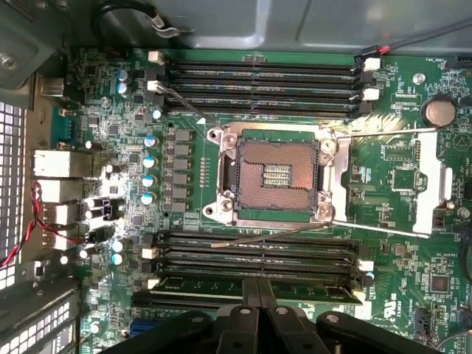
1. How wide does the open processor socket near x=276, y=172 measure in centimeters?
6.7
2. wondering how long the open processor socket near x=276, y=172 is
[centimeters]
13.9
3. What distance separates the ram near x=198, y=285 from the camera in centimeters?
20.0
